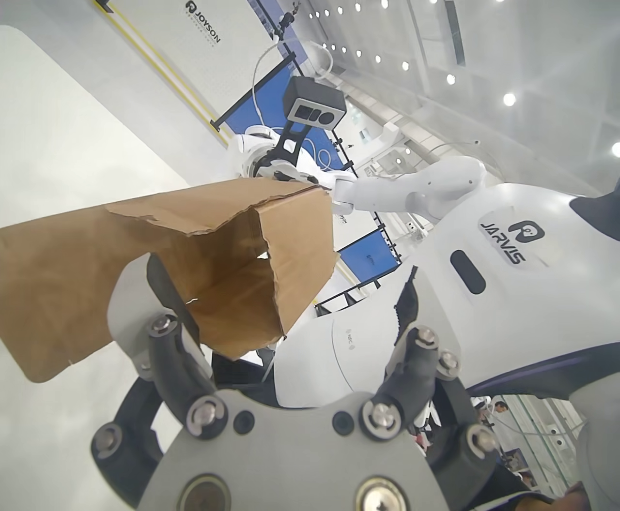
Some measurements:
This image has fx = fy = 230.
(1) Need the closer of the surface at (522, 107) and the surface at (414, 42) to the camera.
Solution: The surface at (522, 107) is closest.
(2) How much deeper does the surface at (526, 101) sit in the image than the surface at (355, 199) (meters)?
Solution: I'd say 2.71 m.
(3) From the camera, how far is the surface at (493, 346) (meters)?
Solution: Somewhere near 0.26 m.
(4) Checking: how far is the surface at (231, 52) from my camera right now (meters)?
Solution: Its depth is about 2.19 m.
(5) Compute the depth of the surface at (329, 363) in camera coordinates. Give it in meters.
Solution: It's roughly 0.44 m from the lens.
(6) How far is the surface at (414, 42) located from the surface at (522, 107) (meters)?
Solution: I'd say 2.38 m.
